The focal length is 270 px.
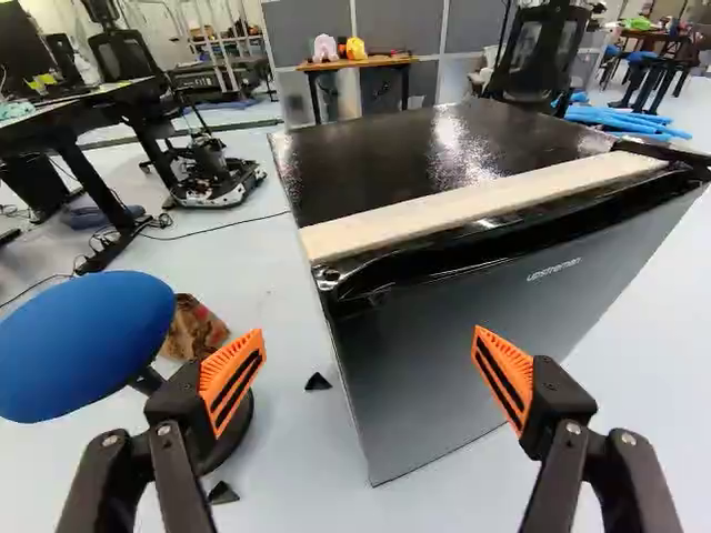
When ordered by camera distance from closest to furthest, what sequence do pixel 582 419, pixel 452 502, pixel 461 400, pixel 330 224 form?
1. pixel 582 419
2. pixel 330 224
3. pixel 461 400
4. pixel 452 502

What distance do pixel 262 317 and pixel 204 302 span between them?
0.323m

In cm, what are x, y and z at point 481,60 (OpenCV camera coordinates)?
(116.1, -219.7, 264.5)

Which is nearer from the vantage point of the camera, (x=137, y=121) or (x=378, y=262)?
(x=378, y=262)

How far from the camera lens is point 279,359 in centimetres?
100.6

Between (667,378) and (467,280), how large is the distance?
115.6 centimetres

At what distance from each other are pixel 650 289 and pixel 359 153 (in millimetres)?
1482

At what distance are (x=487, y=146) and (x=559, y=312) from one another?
24.0 cm

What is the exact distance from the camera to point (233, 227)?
171.7 cm

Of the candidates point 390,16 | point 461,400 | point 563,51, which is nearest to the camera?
point 461,400

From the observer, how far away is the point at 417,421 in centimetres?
44.0

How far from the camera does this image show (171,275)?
140.3 cm

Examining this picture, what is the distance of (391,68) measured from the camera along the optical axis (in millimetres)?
2539

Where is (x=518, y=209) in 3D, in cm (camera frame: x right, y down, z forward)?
(13.5, -6.1, 23.6)

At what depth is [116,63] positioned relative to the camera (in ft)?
5.213

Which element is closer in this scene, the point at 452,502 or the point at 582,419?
the point at 582,419

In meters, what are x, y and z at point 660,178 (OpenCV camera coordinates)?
(0.302, -0.102, 0.263)

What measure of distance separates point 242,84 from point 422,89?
327.3 centimetres

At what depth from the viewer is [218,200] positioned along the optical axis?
71.95 inches

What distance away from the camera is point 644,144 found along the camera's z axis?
308 millimetres

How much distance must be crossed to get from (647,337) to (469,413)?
937 millimetres

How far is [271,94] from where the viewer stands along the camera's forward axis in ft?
15.010

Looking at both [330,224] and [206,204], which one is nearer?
[330,224]
